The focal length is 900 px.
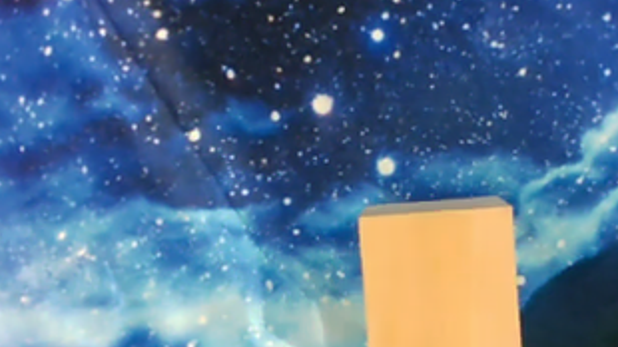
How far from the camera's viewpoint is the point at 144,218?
39.5cm

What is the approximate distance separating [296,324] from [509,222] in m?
0.12

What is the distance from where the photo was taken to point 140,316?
39.7 centimetres

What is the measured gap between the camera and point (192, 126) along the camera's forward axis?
0.39 meters

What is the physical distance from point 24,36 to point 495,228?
0.21 m

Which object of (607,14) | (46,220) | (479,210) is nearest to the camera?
(479,210)

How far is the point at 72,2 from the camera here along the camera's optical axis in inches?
15.51

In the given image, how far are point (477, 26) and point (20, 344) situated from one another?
23.8 cm

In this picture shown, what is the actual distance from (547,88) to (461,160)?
0.05 metres

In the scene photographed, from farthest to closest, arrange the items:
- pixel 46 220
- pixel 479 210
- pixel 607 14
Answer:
pixel 46 220 → pixel 607 14 → pixel 479 210

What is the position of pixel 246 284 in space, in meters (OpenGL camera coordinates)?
(-0.027, -0.048, -0.392)

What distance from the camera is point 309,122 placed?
38.7 cm

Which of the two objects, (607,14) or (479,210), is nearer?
(479,210)

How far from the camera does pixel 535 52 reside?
0.38 m

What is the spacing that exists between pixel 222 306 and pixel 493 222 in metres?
0.13

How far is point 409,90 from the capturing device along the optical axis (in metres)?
0.38

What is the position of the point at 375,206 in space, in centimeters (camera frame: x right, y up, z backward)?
(2.8, -1.4, -38.1)

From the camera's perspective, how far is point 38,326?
40.2 centimetres

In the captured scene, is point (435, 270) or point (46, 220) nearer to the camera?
point (435, 270)

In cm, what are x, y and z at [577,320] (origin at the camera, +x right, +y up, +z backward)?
(11.6, -6.4, -38.0)

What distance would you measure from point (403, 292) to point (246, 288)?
0.09 meters

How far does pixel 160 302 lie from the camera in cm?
39.6
